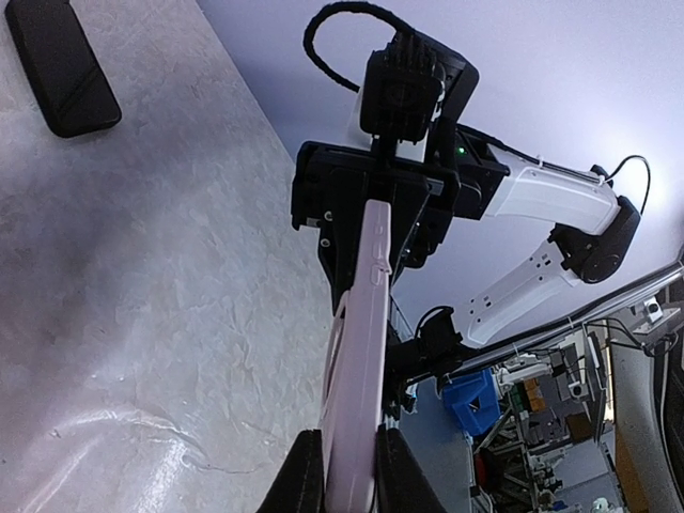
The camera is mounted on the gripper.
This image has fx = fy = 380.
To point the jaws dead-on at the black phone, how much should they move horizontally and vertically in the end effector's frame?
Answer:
About 209 millimetres left and 102 millimetres up.
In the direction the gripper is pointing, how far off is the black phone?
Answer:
195 millimetres in the pointing direction.
